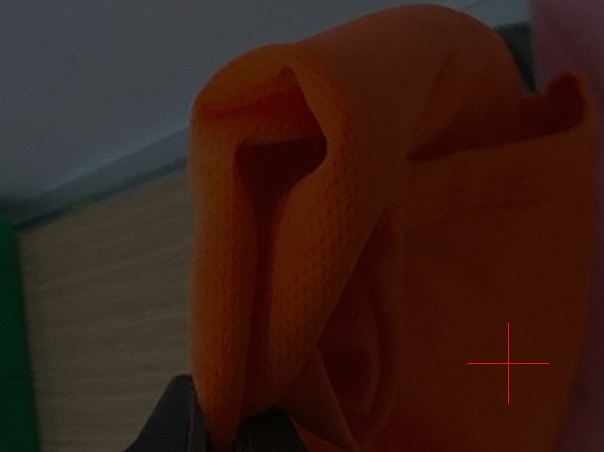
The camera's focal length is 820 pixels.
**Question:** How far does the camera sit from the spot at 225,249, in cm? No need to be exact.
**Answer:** 11 cm.

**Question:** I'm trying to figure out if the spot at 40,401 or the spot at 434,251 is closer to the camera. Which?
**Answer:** The spot at 434,251.

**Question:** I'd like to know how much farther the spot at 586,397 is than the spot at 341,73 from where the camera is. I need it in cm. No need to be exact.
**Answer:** 16 cm.

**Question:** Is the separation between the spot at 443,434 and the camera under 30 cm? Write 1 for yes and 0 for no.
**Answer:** 1

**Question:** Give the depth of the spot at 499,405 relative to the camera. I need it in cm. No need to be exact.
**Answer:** 20 cm.

